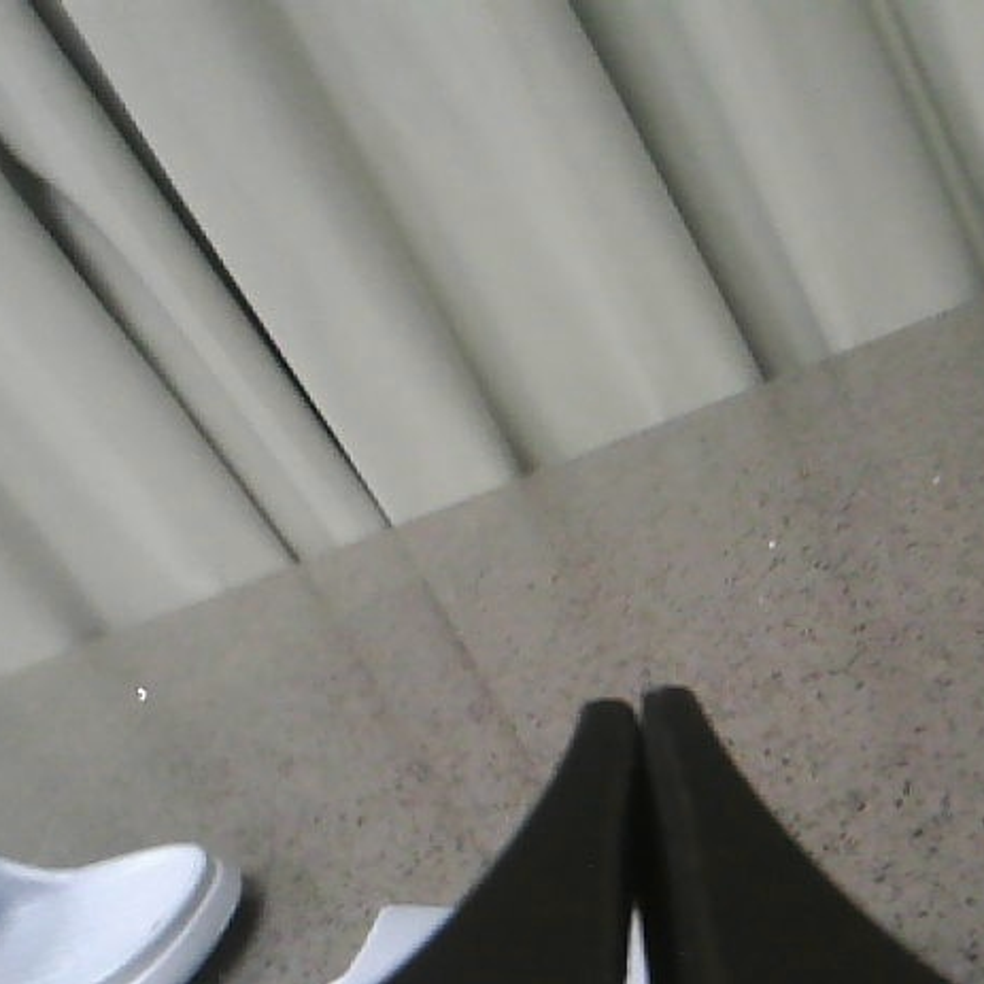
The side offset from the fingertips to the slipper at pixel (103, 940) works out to 0.18 metres left.
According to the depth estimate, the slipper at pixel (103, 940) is 0.36 metres from the camera.
